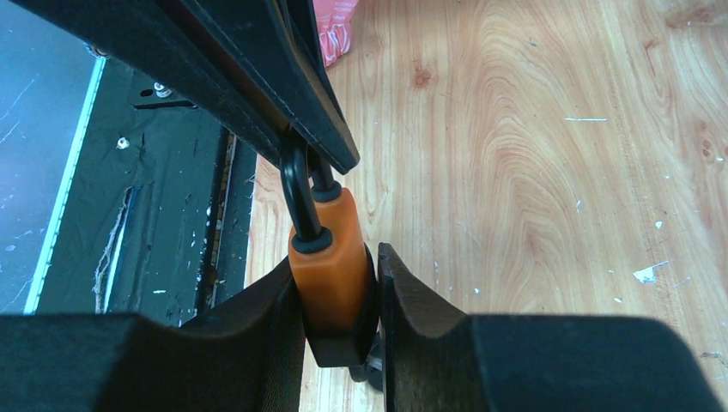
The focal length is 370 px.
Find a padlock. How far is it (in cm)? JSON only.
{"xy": [330, 257], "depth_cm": 9.8}
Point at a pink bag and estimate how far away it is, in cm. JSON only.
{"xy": [335, 42], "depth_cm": 25.2}
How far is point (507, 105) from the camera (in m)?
0.23
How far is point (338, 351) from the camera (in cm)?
11.3
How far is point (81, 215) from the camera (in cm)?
26.3
